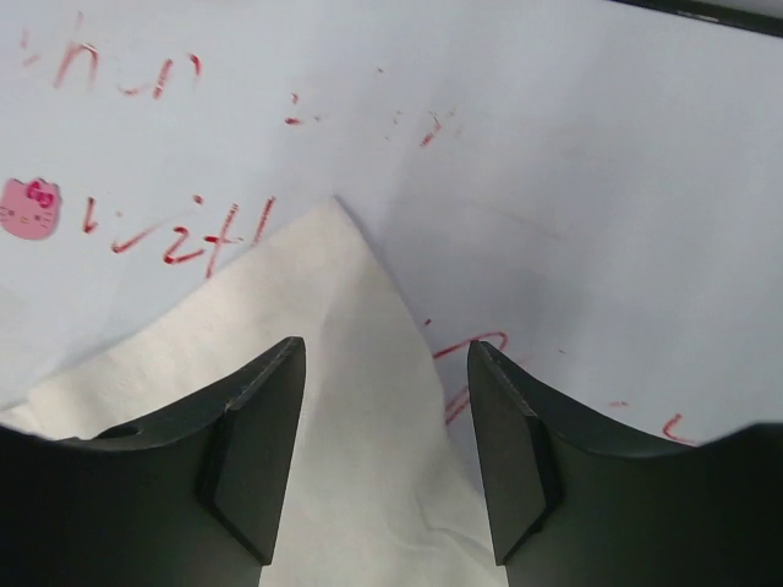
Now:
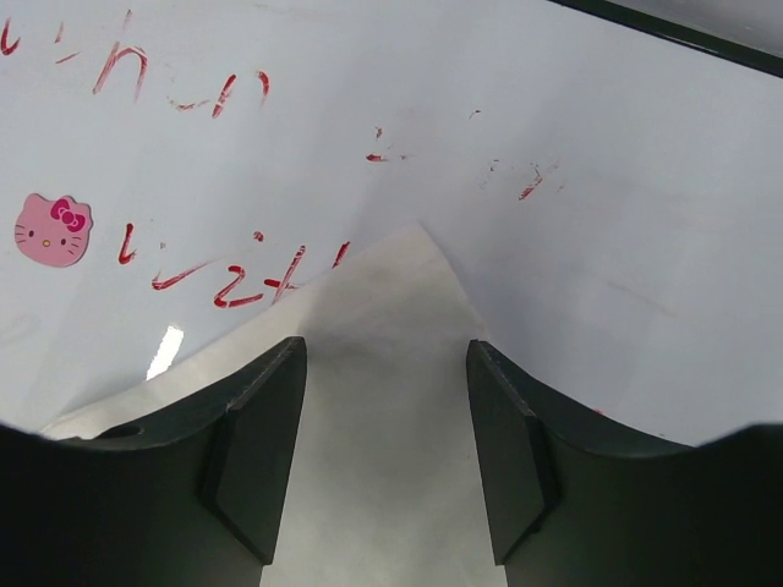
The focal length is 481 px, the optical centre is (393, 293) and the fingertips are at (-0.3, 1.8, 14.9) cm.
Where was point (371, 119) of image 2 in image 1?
[287, 87]
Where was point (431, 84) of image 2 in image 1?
[338, 50]
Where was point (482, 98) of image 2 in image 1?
[384, 57]
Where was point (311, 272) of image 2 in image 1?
[243, 228]
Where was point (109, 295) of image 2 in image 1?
[77, 261]
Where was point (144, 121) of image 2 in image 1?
[98, 108]
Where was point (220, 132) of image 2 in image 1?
[161, 112]
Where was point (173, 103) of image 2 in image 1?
[120, 89]
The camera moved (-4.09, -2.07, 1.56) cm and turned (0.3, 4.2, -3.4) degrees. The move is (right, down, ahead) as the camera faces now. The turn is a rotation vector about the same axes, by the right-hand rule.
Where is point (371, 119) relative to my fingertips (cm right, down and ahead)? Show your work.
Match in image 1: (287, 87)
Lens distortion: small
Corrected for the turn = (287, 87) rotated by (-0.3, -4.2, 3.4) degrees = (262, 79)
Parallax in x = 262 − 371 = -109 px
Pixels from centre = 262 − 393 = -131 px
Depth = (focal length × move right − pixels from centre × move ahead) ÷ parallax = (481 × (-4.09) − (-131) × 1.56) ÷ (-109) = (-1967.29 − (-204.36)) ÷ (-109) = -1762.93 ÷ (-109) = 16.2 cm
Right of the camera = (x − centre x) × depth ÷ focal length = (371 − 393) × 16.2 ÷ 481 = -0.7 cm
Down from the camera = (y − centre y) × depth ÷ focal length = (119 − 293) × 16.2 ÷ 481 = -5.9 cm
From the fingertips = (right, down, depth) − fingertips = (-0.7, -5.9, 16.2) − (-0.3, 1.8, 14.9) = (-0.4, -7.7, 1.3) cm
Is that point where the fingertips would close? no
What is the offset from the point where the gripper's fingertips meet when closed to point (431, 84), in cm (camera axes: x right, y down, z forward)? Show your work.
Match in image 1: (338, 50)
Lens distortion: small
Corrected for the turn = (338, 50) rotated by (-0.3, -4.2, 3.4) degrees = (317, 47)
Parallax in x = 317 − 431 = -114 px
Pixels from centre = 317 − 393 = -76 px
Depth = (focal length × move right − pixels from centre × move ahead) ÷ parallax = (481 × (-4.09) − (-76) × 1.56) ÷ (-114) = (-1967.29 − (-118.56)) ÷ (-114) = -1848.73 ÷ (-114) = 16.2 cm
Right of the camera = (x − centre x) × depth ÷ focal length = (431 − 393) × 16.2 ÷ 481 = 1.3 cm
Down from the camera = (y − centre y) × depth ÷ focal length = (84 − 293) × 16.2 ÷ 481 = -7.0 cm
From the fingertips = (right, down, depth) − fingertips = (1.3, -7.0, 16.2) − (-0.3, 1.8, 14.9) = (1.6, -8.8, 1.3) cm
Is that point where the fingertips would close? no
